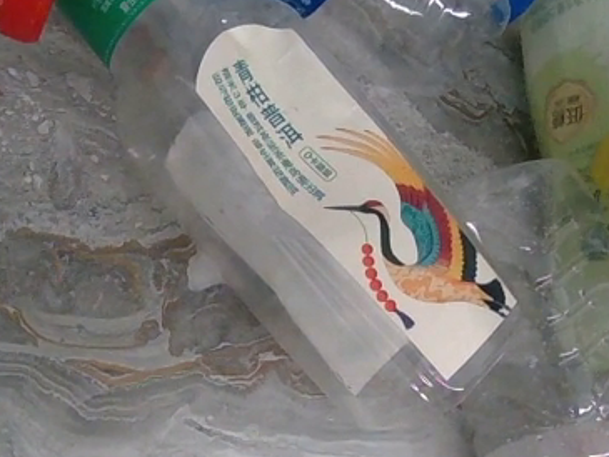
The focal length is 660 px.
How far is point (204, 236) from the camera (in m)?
0.20
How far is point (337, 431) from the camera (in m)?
0.24
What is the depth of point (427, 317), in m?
0.18
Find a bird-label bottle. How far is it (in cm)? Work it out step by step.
Pixel: (286, 175)
Endpoints: (182, 220), (344, 84)
Size in the image = √((344 - 182)² + (220 - 84)²) = 212 px
Real size ≈ 6.4 cm
Depth = focal length · real size / size in the image = 660 · 6.4 / 212 = 19.9 cm
